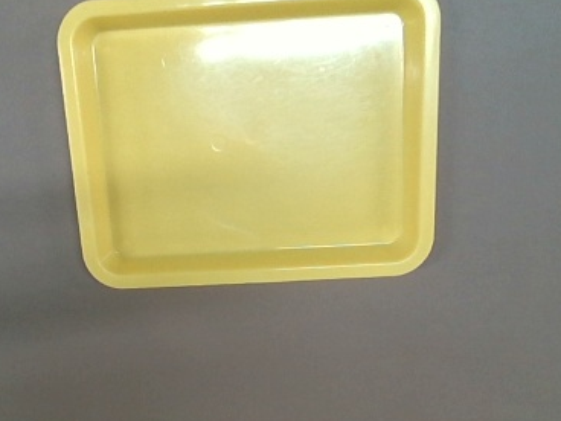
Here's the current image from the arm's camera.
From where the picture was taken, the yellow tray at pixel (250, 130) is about 561 mm away.
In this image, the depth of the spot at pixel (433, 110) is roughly 547 mm.
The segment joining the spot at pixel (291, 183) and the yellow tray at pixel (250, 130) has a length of 64 mm.
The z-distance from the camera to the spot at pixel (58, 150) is 552 mm.
